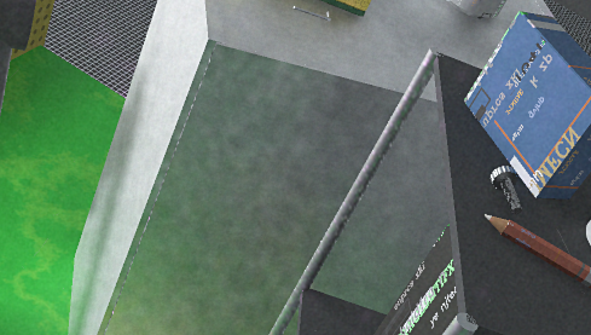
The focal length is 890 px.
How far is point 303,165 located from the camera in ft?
2.852

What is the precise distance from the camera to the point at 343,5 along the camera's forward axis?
35.86 inches

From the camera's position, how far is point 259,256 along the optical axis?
0.944 m

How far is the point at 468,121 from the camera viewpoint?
0.559 metres

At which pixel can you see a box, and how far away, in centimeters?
(548, 105), 51.3 centimeters

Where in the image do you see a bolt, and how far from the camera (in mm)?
(507, 184), 500 mm

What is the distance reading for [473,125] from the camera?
0.557 meters

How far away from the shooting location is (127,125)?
111.7cm

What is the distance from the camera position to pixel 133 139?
1.045 meters
